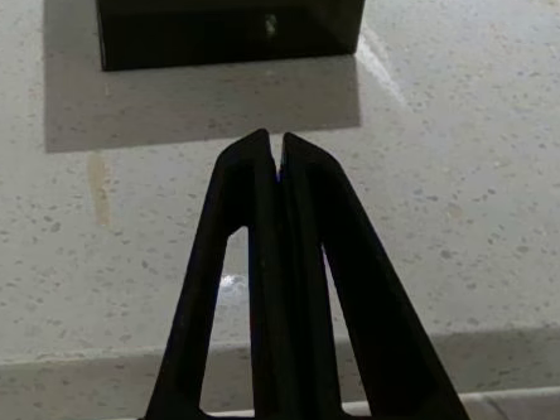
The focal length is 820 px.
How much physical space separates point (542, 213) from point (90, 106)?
0.707 ft

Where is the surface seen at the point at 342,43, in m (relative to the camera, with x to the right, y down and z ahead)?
(0.033, -0.089, 0.435)

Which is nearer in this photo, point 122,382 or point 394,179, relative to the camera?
point 122,382

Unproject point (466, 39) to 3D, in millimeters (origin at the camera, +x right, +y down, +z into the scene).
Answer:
(103, -94, 458)

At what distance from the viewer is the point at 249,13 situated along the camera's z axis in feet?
1.35

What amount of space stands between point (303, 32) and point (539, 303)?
0.19m

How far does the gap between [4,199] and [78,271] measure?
0.06m

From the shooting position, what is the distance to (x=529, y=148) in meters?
0.39

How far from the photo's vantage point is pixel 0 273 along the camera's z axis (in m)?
0.31

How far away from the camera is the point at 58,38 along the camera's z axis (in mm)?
436

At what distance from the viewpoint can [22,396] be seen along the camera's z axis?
0.969 feet

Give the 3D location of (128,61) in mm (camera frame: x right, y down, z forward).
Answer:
(-78, -77, 412)

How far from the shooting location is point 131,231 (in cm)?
33.5

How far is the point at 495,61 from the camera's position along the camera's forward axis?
17.50 inches

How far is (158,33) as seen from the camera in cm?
40.6

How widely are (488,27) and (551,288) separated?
19.5 cm

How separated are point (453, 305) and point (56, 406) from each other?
157mm

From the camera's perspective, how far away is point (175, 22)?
0.40 metres

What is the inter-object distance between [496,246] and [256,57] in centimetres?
16.4
